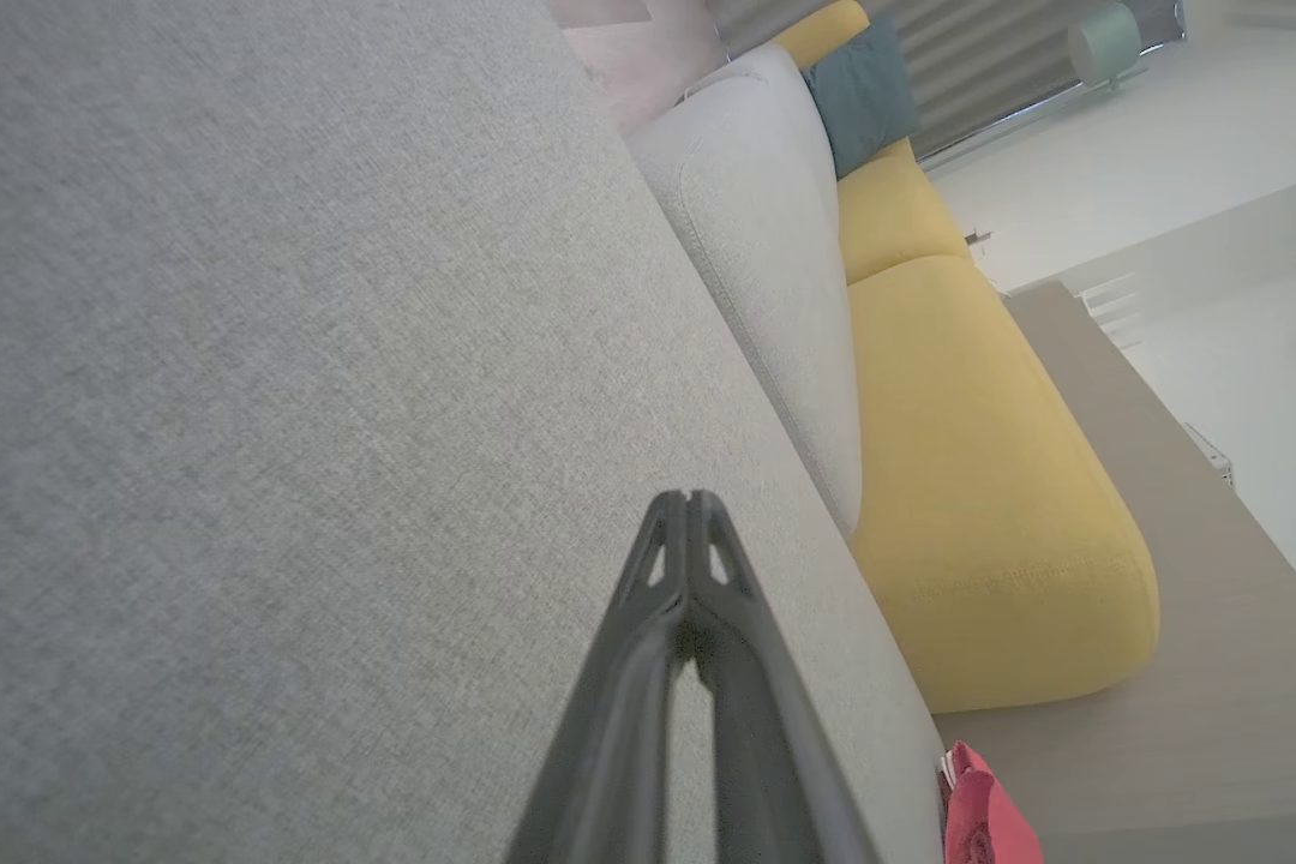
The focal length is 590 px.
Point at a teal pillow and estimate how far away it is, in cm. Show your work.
Position in the image: (857, 79)
Endpoints: (846, 43), (881, 148)
Size in the image = sqrt((881 - 846)^2 + (148 - 43)^2) = 111 px
True size ≈ 42.8 cm
Depth = focal length * true size / size in the image = 590 * 42.8 / 111 = 227.5 cm
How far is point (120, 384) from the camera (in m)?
0.111
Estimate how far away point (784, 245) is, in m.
0.792
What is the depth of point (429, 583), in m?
0.157
